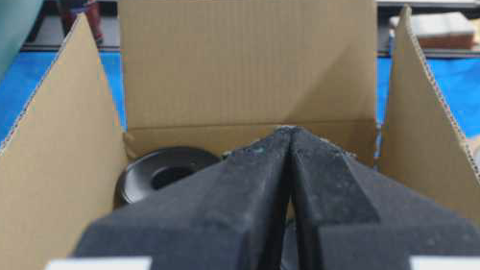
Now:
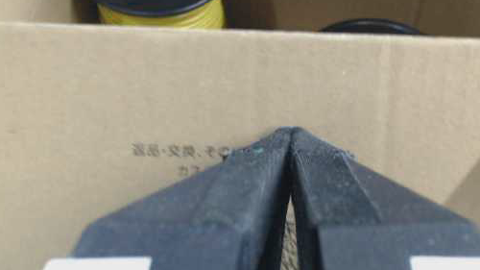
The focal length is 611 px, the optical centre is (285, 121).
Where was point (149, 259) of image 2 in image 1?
on the gripper
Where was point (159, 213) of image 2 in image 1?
on the gripper
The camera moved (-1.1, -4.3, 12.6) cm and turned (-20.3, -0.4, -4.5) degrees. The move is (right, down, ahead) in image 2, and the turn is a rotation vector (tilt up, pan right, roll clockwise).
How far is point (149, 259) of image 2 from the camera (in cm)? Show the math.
Match in image 1: it moves with the camera, so can't triangulate
Estimated depth ≈ 7.2 cm
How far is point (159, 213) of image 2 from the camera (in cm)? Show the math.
Match in image 1: it moves with the camera, so can't triangulate
Estimated depth ≈ 8.5 cm
